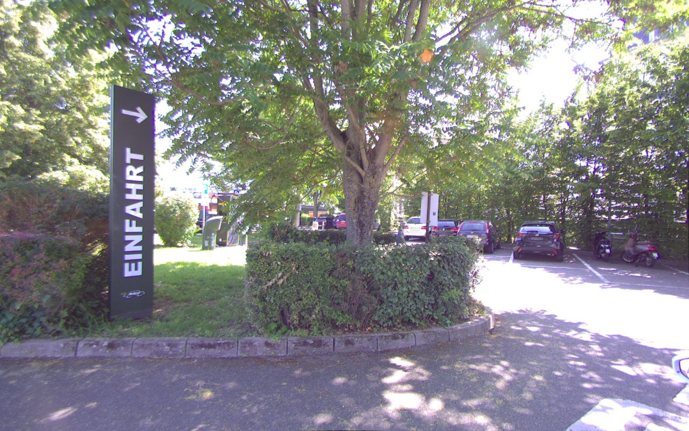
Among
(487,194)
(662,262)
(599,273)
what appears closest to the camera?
(599,273)

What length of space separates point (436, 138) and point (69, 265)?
5597 mm

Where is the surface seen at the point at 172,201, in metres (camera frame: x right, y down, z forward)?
(-6.90, -0.62, 13.92)

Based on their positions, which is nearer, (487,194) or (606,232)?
(606,232)

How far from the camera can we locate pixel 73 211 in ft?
14.6

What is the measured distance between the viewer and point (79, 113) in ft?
41.5

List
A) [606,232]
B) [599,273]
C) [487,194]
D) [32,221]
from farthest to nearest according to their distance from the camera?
[487,194], [606,232], [599,273], [32,221]

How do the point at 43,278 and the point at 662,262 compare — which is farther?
the point at 662,262

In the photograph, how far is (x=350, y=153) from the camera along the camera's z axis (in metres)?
6.53

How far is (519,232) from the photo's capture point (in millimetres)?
13860

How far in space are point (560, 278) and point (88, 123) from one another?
55.3 feet

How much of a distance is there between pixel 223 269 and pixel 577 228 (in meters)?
15.4

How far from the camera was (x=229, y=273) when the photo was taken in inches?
299

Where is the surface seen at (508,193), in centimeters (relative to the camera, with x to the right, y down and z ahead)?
(875, -130, 1917)

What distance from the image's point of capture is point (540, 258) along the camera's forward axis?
43.8 ft

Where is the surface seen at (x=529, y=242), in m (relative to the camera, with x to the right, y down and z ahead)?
(7.05, 0.92, 13.65)

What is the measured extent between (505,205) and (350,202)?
1607 centimetres

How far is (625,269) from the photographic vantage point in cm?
1106

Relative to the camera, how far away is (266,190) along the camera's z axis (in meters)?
9.00

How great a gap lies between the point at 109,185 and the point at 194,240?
13.1 meters

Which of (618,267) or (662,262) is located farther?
(662,262)

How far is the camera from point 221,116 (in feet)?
13.7

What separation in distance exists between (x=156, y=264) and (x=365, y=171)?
5892 mm
